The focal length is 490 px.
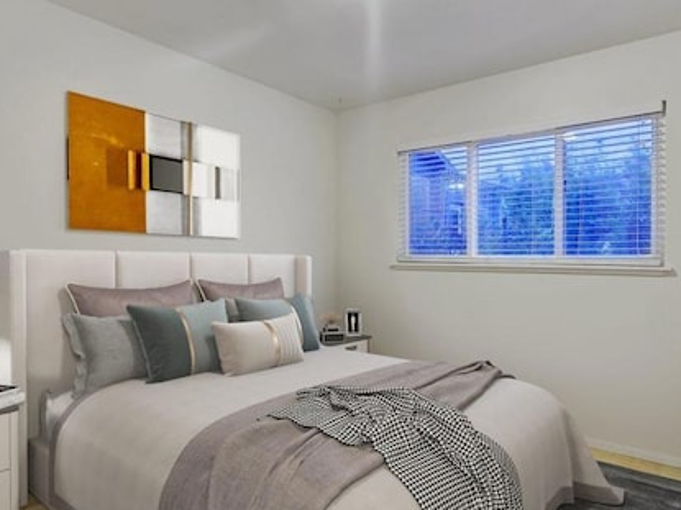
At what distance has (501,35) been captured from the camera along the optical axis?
116 inches

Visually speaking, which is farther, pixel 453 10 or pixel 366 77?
pixel 366 77

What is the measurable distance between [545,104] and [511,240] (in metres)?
0.96

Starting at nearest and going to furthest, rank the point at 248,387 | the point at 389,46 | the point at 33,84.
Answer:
the point at 248,387
the point at 33,84
the point at 389,46

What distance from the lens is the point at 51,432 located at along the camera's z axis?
2.32 m

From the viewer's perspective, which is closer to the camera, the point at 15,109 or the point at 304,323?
the point at 15,109

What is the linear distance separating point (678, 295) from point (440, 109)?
2.10m

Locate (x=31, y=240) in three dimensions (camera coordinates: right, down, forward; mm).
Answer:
(-1626, -75, 2663)

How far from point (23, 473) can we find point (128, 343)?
775 millimetres

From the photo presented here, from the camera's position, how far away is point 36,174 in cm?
268

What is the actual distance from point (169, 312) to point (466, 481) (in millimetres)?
1676

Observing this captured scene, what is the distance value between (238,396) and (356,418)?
2.17ft

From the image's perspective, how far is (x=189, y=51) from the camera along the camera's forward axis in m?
3.30

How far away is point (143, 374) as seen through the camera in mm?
2486

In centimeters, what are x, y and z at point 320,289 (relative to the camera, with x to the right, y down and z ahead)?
(-17, 31, 438)

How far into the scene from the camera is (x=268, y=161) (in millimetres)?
3922

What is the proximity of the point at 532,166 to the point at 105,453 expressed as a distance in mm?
3088

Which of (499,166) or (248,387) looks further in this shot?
(499,166)

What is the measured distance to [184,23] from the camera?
2.92 meters

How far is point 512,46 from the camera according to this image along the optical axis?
3.10 m

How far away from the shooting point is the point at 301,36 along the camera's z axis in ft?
9.98

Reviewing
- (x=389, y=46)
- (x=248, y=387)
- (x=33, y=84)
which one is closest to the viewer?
(x=248, y=387)

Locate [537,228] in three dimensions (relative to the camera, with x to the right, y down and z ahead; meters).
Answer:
(1.39, -0.18, 3.45)
